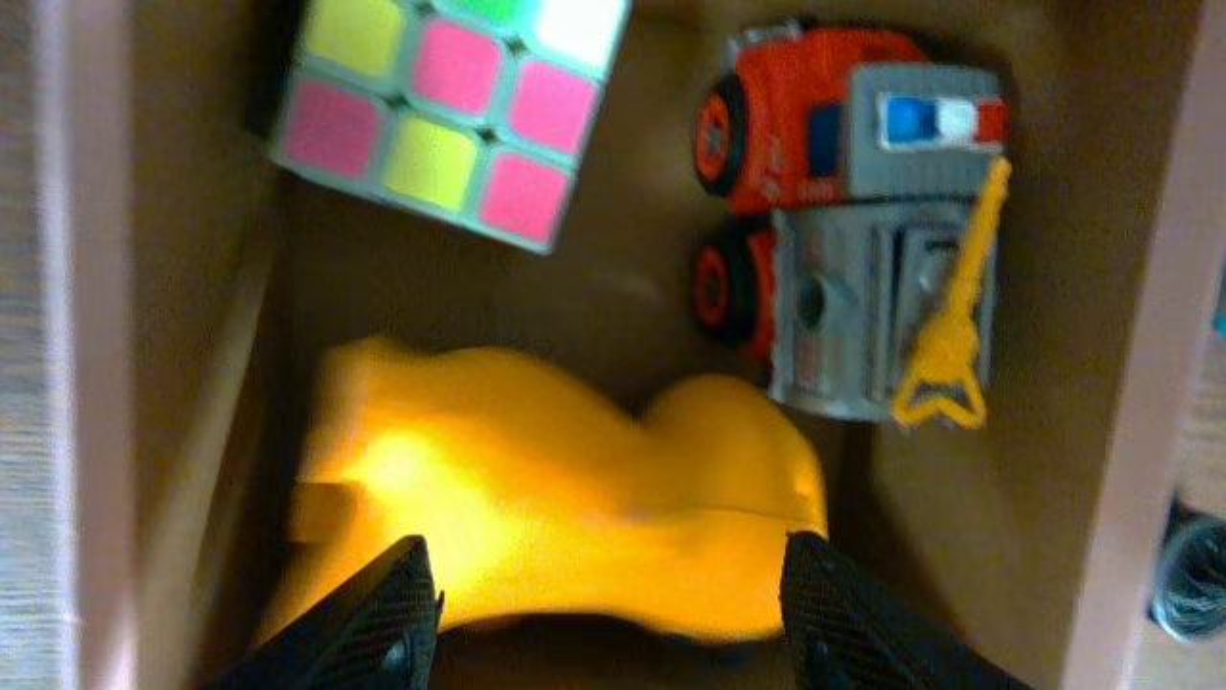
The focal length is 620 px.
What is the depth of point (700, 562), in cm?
14.1
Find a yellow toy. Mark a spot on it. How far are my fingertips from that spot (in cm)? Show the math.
Where the fingertips would meet: pixel (609, 567), depth ≈ 9.5 cm
Yellow toy: pixel (589, 510), depth ≈ 13.2 cm
Ahead = object depth - fingertip depth = 13.2 - 9.5 = 3.7 cm
Right of the fingertips ≈ -0.5 cm
Down from the fingertips ≈ 0.1 cm
Distance = sqrt(ahead^2 + right^2 + down^2) = sqrt(3.7^2 + (-0.5)^2 + 0.1^2) = 3.7 cm
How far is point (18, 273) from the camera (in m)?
0.162
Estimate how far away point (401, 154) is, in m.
0.122
